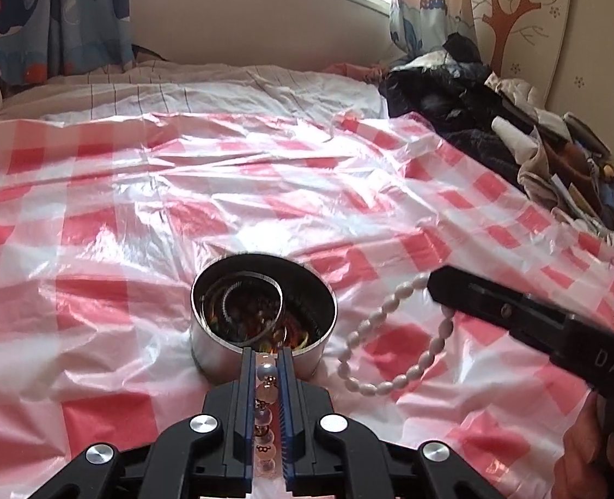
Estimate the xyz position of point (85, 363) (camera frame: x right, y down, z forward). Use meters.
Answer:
(-0.134, 0.069, 0.164)

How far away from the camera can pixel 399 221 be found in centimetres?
41.0

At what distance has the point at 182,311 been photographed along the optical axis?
23.7 centimetres

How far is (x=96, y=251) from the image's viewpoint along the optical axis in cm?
25.0

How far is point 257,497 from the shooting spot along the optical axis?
0.480 feet

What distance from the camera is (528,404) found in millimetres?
212

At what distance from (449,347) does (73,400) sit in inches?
11.14

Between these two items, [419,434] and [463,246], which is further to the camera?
[463,246]

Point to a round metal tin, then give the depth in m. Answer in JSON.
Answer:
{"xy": [264, 320], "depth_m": 0.227}

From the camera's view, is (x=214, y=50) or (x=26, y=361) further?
(x=214, y=50)

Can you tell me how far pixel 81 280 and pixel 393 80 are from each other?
35.29 inches

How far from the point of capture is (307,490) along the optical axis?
2.53 inches

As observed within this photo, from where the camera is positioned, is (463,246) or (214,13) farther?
(214,13)

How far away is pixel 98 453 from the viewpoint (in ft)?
0.182

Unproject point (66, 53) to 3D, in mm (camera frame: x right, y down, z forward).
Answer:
(-598, -536, 599)

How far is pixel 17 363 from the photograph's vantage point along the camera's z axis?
0.140 metres

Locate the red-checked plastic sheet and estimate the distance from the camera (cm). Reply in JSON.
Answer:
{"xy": [46, 268], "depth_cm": 20.3}

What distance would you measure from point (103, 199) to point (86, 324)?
18.3 centimetres

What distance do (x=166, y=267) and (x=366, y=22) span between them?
1.412 metres
